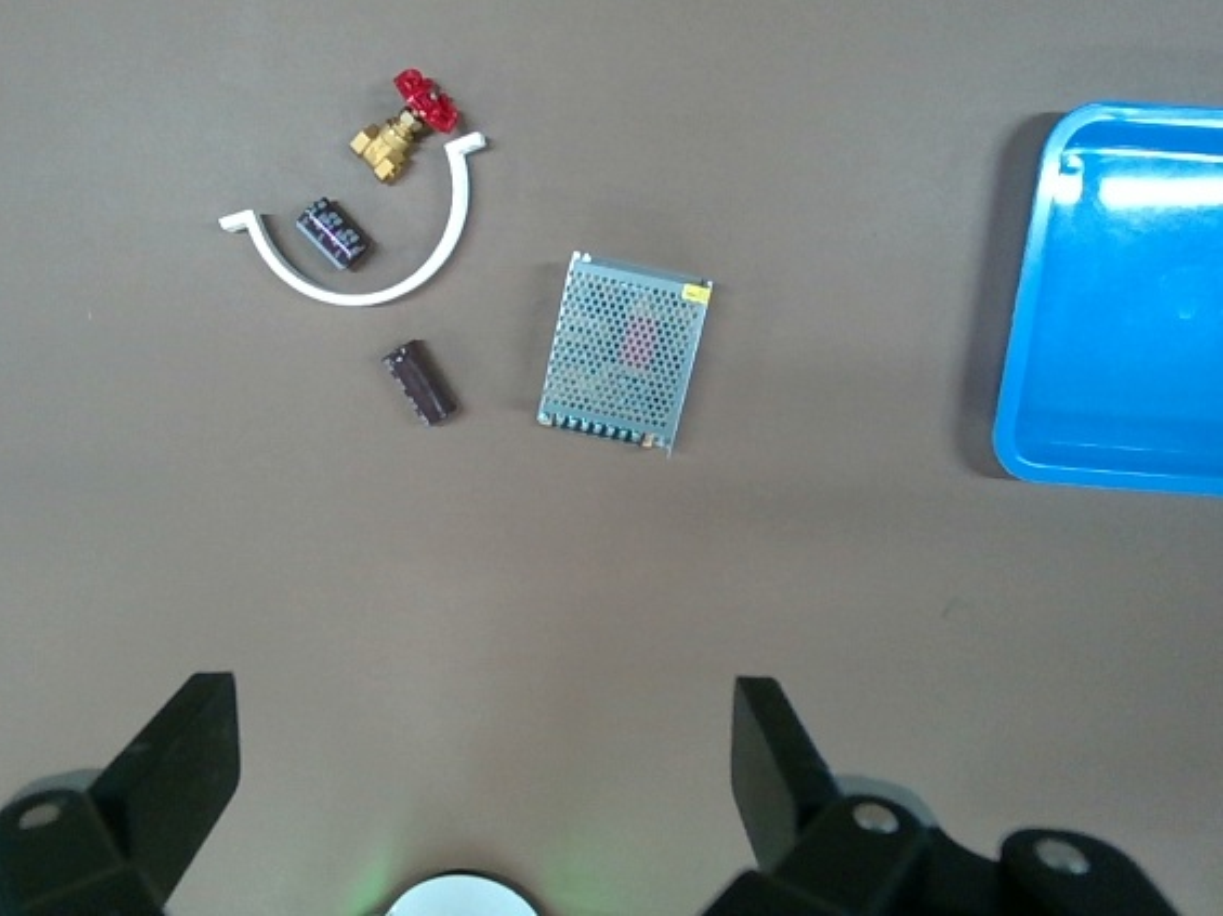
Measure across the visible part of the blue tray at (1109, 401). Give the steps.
Actual size ≈ 26.5 cm
Edge pixels: (1108, 105), (1108, 486)
Apparent size = 486 − 105 = 381 px
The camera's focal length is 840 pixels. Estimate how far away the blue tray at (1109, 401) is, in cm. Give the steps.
Distance from the camera = focal length × actual size / apparent size = 840 × 26.5 / 381 = 58.4 cm
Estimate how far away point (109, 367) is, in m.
0.648
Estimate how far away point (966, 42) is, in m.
0.582
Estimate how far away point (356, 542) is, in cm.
66.5
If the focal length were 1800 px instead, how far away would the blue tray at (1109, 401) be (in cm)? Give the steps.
Distance from the camera = focal length × actual size / apparent size = 1800 × 26.5 / 381 = 125.2 cm
